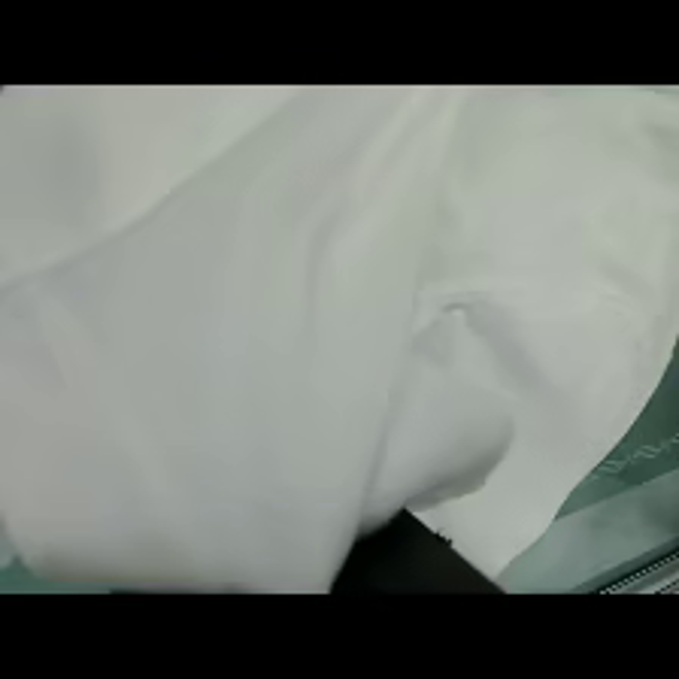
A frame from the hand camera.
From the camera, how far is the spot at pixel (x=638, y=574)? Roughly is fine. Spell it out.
Forty-seven centimetres
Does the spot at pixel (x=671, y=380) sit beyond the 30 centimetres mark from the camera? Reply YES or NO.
YES
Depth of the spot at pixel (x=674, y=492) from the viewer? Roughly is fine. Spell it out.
Forty-eight centimetres
